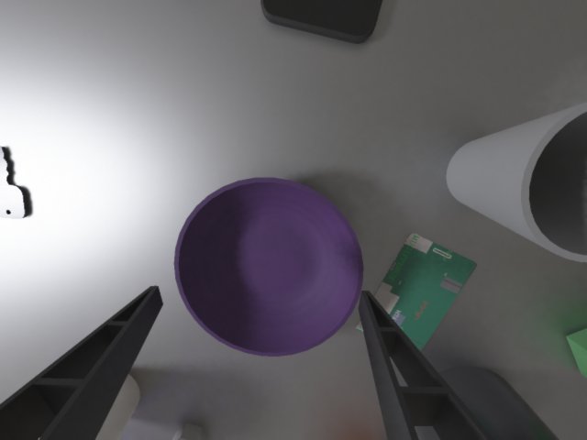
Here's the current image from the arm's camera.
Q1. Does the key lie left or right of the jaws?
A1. Left

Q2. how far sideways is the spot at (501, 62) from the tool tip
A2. 14.3 cm to the right

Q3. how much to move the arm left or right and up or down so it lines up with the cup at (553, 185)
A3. 16.1 cm to the right / 3.5 cm up

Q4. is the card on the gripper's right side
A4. Yes

